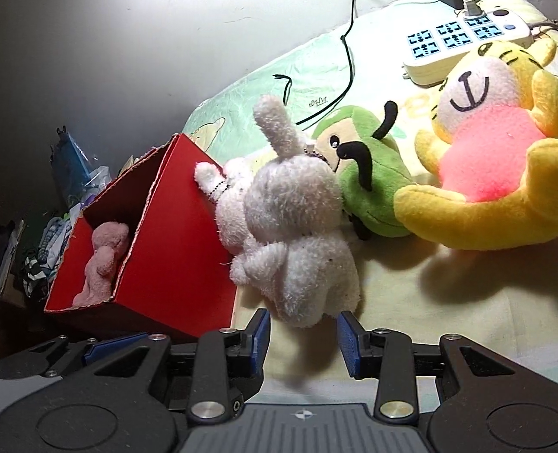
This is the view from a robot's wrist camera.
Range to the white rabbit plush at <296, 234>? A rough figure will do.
Depth: 9 in.

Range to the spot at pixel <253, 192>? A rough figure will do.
Depth: 9 in.

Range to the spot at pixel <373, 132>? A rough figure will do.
Depth: 10 in.

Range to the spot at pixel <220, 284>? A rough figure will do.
Depth: 13 in.

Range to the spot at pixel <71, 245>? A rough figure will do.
Depth: 18 in.

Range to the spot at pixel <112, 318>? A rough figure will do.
Depth: 11 in.

